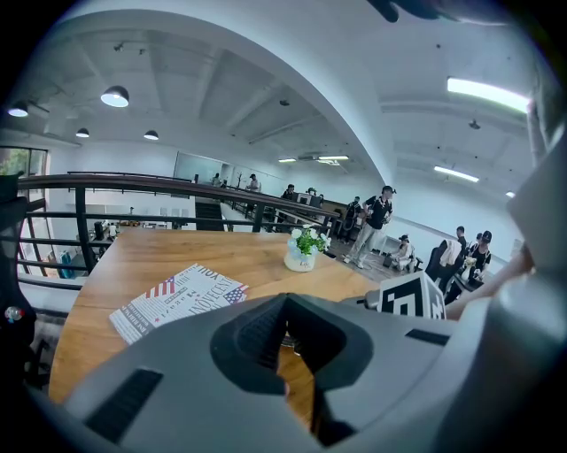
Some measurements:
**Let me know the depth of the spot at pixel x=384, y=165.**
2.507m from the camera.

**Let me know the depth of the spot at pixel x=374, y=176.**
2.669m from the camera.

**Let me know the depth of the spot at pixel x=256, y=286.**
0.374m from the camera.

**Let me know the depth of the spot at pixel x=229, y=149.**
4.862m from the camera.

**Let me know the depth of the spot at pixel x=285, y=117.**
3.224m from the camera.

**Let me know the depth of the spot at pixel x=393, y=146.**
2.662m from the camera.

